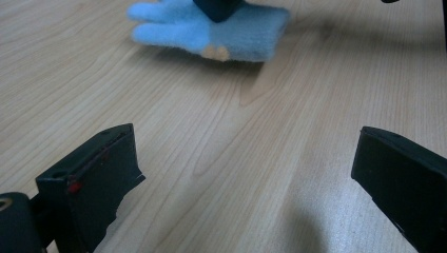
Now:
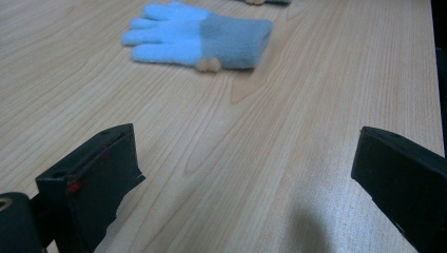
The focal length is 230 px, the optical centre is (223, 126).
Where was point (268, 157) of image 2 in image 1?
[277, 162]
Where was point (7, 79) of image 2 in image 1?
[17, 76]
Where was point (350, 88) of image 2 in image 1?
[360, 93]
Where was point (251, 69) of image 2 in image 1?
[261, 69]
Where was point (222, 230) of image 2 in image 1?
[231, 234]
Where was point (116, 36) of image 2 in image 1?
[125, 34]
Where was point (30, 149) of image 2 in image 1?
[39, 147]
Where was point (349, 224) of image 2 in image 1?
[358, 232]
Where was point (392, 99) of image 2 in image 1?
[403, 106]
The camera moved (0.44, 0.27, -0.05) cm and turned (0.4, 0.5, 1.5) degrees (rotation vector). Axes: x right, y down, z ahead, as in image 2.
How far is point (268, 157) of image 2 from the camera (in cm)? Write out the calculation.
In image 1: (277, 162)
Lens distortion: small
Without the rotation = (277, 162) rotated by (-0.4, -0.5, -1.5) degrees = (276, 162)
Parallax in x = 276 − 268 = 8 px, too small to triangulate
Estimated depth ≈ 13.2 cm
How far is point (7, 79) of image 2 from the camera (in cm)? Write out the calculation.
In image 1: (17, 76)
Lens distortion: small
Without the rotation = (17, 76) rotated by (-0.4, -0.5, -1.5) degrees = (12, 83)
Parallax in x = 12 − 7 = 5 px, too small to triangulate
Estimated depth ≈ 17.8 cm
